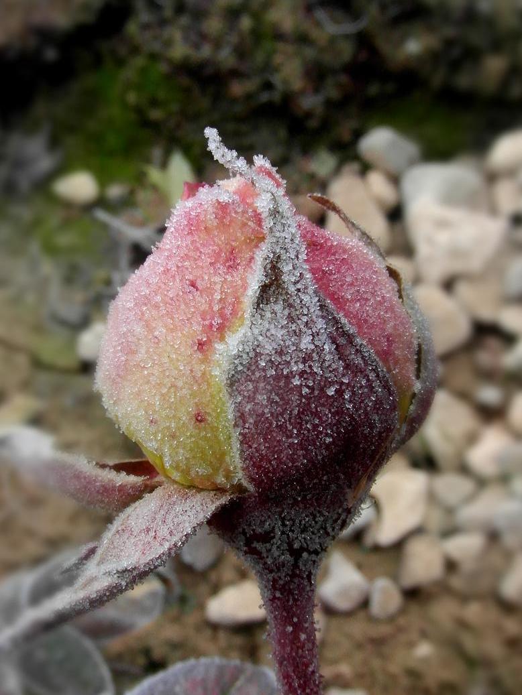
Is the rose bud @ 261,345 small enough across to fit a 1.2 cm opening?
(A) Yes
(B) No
B
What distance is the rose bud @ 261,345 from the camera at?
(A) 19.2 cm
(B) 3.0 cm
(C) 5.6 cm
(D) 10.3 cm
D
